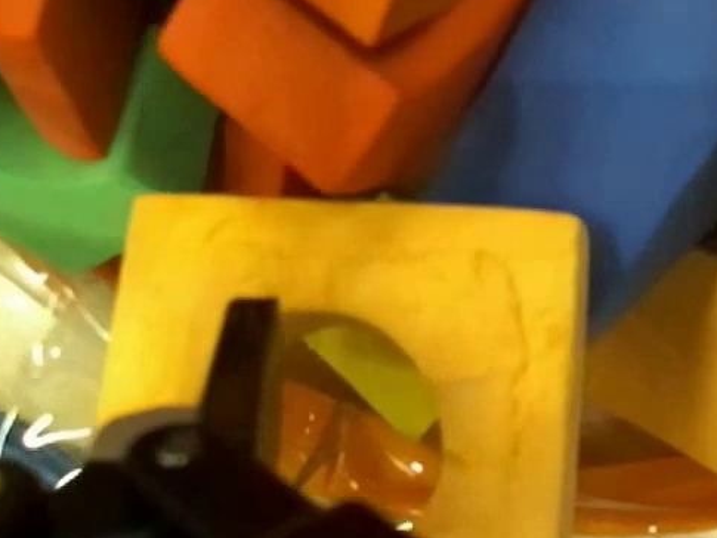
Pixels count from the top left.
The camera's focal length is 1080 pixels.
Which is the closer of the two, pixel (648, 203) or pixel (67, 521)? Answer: pixel (67, 521)
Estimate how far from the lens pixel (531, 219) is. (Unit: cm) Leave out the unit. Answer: 16.7
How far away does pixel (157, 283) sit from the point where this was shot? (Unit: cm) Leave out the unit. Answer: 17.9
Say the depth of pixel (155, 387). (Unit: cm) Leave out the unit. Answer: 17.5
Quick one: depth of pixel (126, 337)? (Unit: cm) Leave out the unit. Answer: 17.8
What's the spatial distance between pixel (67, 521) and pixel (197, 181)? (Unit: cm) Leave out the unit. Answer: 11.2
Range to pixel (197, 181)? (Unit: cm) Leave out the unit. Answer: 21.5
